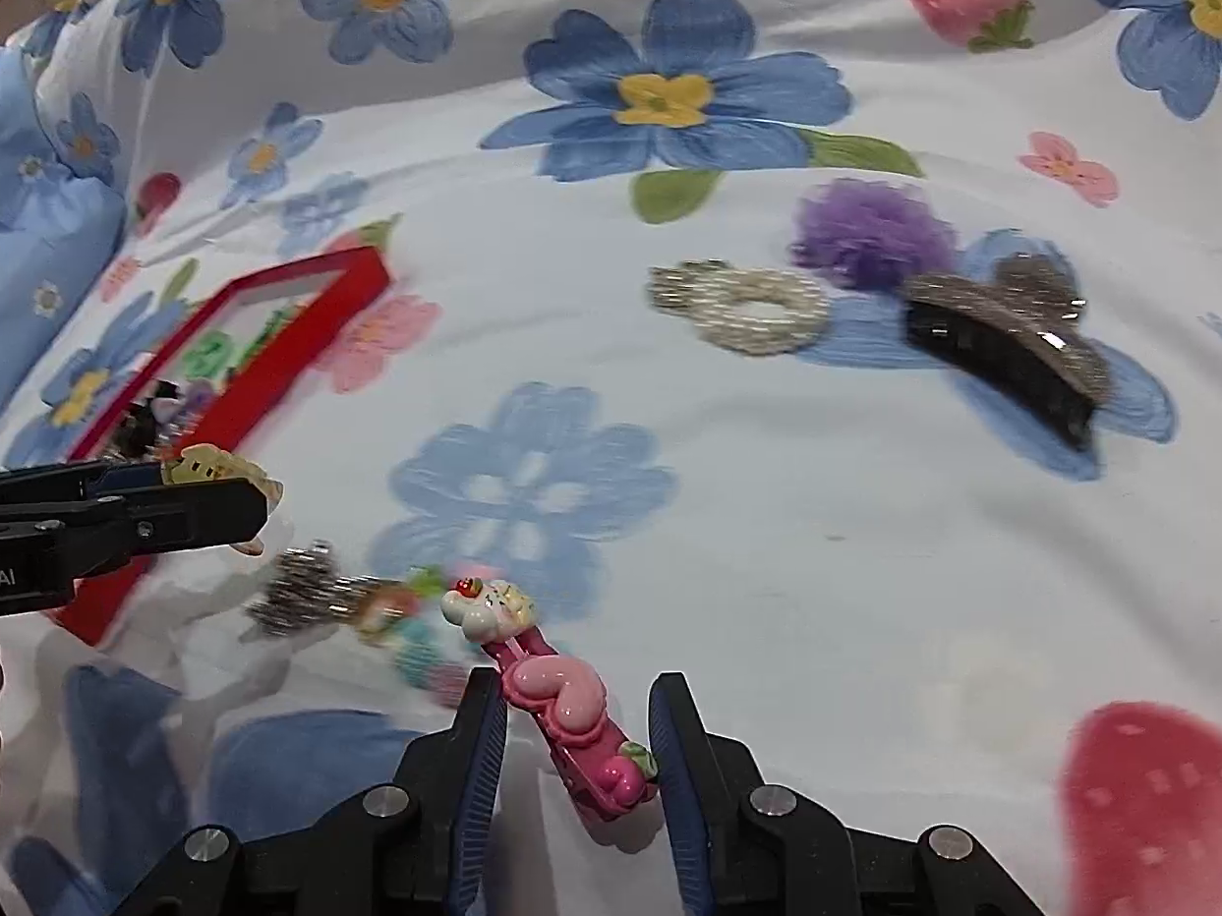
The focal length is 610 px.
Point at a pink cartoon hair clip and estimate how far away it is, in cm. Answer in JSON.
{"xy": [606, 772], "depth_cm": 10.5}
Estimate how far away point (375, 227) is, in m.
0.392
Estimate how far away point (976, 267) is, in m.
0.214
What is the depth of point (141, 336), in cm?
46.4
